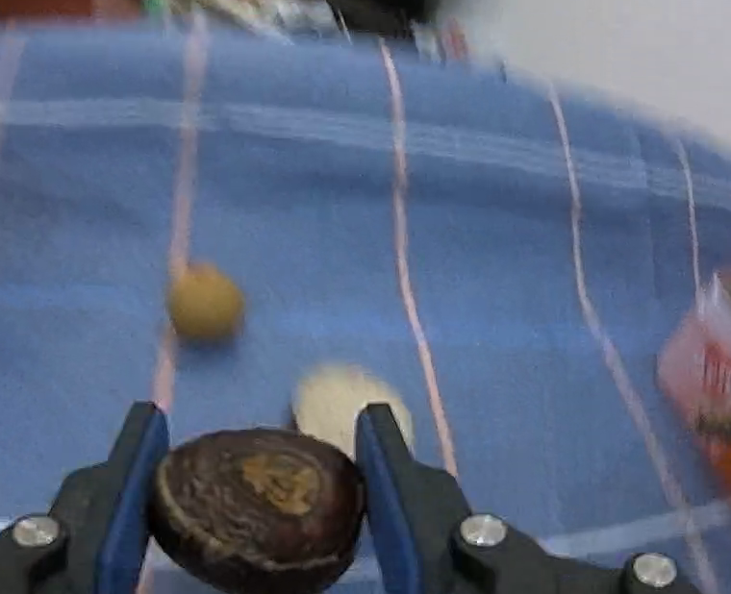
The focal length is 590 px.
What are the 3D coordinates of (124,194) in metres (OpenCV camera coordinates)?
(-0.096, -0.041, 0.220)

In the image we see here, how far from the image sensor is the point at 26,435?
0.145m

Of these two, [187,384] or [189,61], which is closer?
[187,384]

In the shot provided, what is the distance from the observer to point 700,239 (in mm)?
294

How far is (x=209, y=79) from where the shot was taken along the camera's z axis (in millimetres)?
234

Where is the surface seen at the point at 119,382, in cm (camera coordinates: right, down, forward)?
(-7.5, 2.7, 16.9)

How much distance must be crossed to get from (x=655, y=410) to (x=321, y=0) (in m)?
1.728

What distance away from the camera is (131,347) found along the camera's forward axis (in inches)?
7.10

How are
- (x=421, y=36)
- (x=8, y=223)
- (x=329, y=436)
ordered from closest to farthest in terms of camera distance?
(x=329, y=436) < (x=8, y=223) < (x=421, y=36)

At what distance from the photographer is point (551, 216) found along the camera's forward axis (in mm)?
267

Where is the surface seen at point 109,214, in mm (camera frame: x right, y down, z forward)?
(-101, -32, 216)

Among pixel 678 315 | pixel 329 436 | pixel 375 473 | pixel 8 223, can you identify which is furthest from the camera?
pixel 678 315

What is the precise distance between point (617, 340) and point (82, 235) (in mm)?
230

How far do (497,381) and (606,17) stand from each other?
4.199 ft

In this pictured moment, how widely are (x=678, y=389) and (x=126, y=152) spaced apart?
254 millimetres

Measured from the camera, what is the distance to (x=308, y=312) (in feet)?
0.701

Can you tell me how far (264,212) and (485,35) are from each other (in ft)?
4.696

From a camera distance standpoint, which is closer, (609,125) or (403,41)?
(609,125)

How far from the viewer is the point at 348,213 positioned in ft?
0.793

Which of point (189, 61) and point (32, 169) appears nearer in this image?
point (32, 169)

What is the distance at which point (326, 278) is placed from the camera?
226 mm

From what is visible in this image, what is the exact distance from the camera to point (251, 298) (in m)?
0.211

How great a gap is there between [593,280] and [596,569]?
20.8cm
